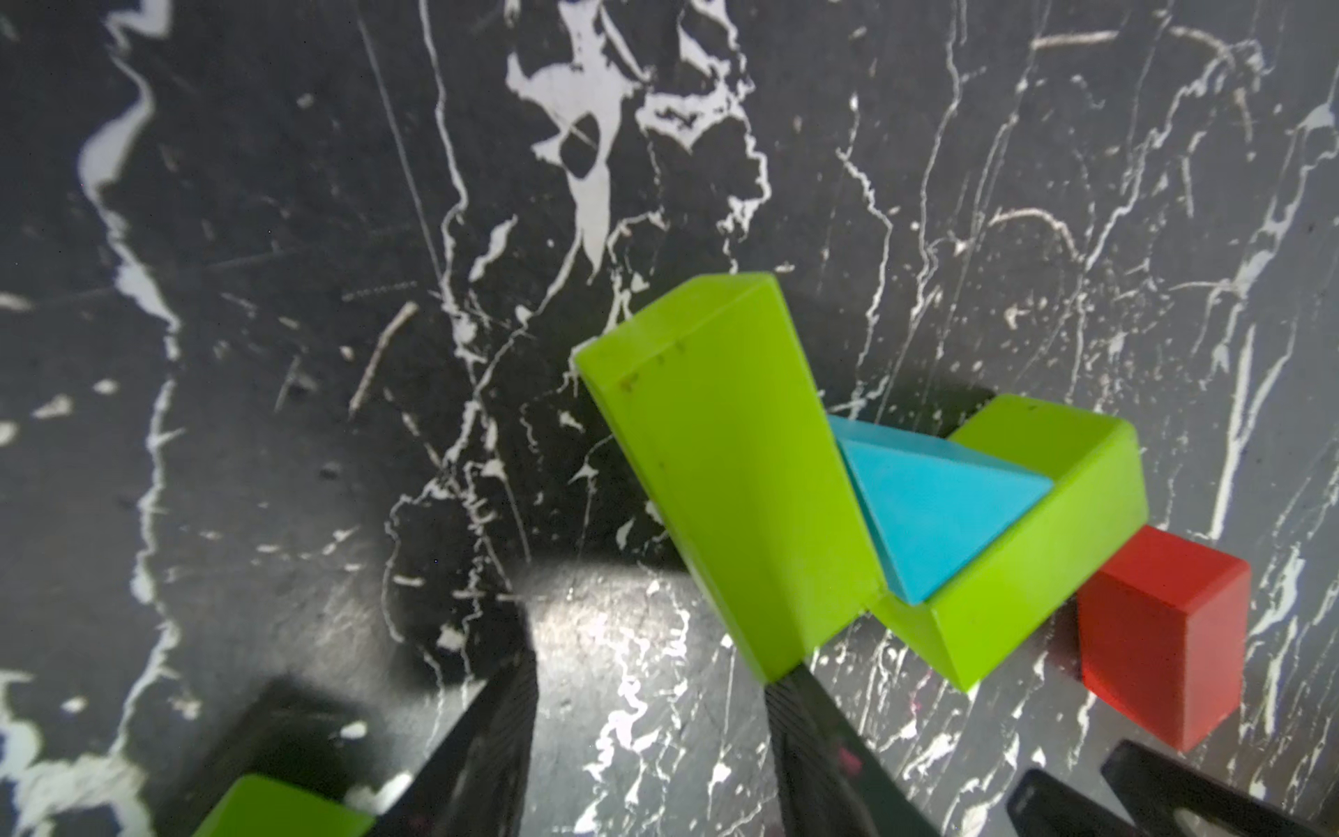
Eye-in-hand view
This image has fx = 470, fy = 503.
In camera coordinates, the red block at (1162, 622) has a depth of 12.7 centimeters.
